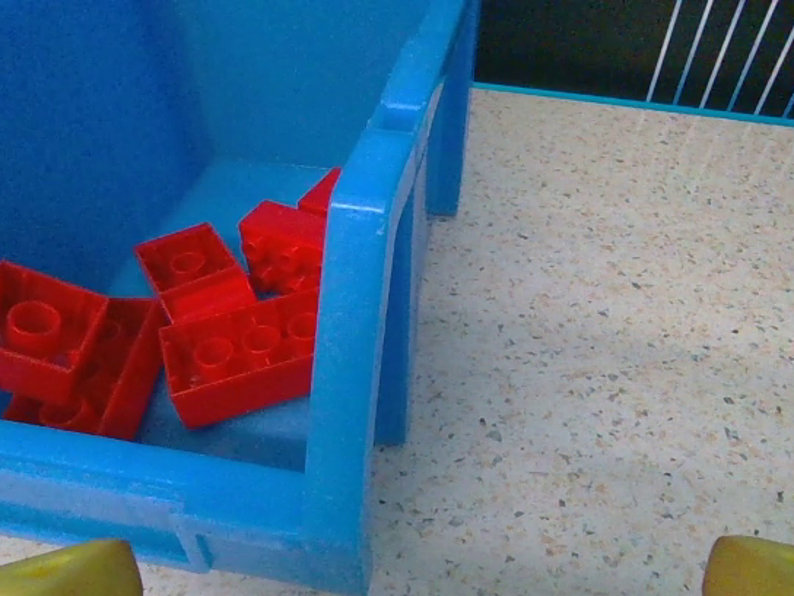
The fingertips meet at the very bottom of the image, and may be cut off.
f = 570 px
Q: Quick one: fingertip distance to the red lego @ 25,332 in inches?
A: 5.6 inches
